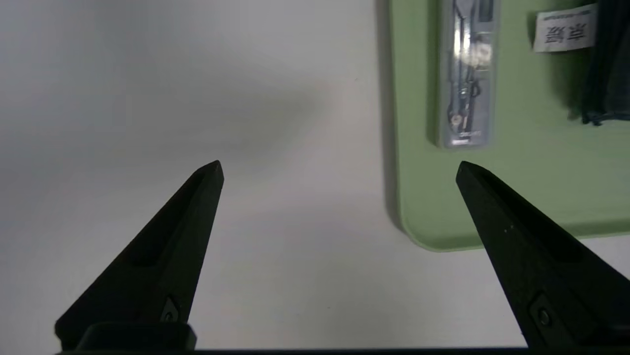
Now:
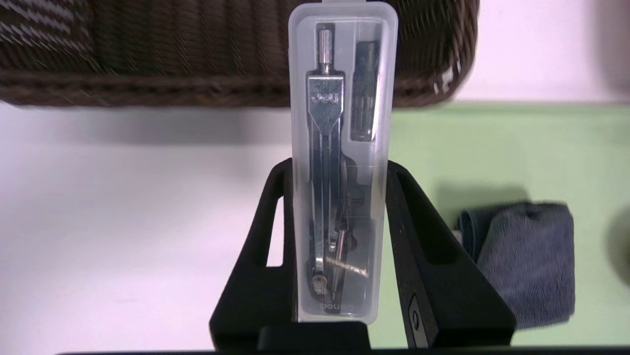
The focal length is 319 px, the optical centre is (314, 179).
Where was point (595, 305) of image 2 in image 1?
out of view
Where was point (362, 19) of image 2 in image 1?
out of view
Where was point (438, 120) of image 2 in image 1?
out of view
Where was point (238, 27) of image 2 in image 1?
out of view
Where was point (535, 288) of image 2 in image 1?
out of view
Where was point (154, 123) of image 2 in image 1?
out of view
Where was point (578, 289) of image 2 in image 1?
out of view
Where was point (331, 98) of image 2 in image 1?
out of view
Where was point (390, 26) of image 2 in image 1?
out of view
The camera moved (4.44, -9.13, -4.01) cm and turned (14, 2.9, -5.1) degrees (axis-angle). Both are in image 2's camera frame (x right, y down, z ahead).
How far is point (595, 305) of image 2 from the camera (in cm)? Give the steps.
In image 1: out of view, so can't triangulate
Depth by eye ≈ 28.3 cm
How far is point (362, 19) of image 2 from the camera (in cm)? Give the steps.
In image 1: out of view, so can't triangulate
Depth by eye ≈ 12.4 cm
